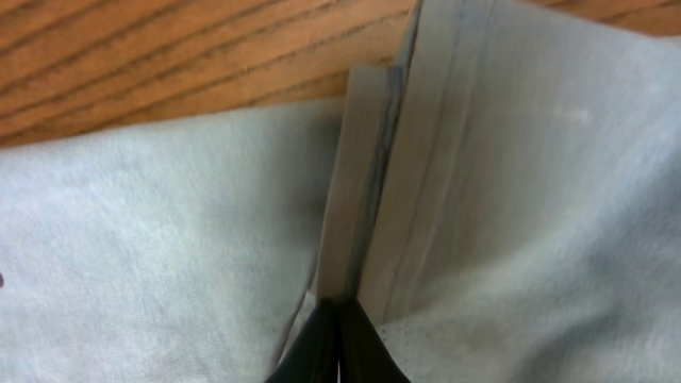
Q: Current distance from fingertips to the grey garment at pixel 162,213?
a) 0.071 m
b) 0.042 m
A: a)
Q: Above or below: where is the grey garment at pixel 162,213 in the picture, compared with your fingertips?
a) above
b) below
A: a)
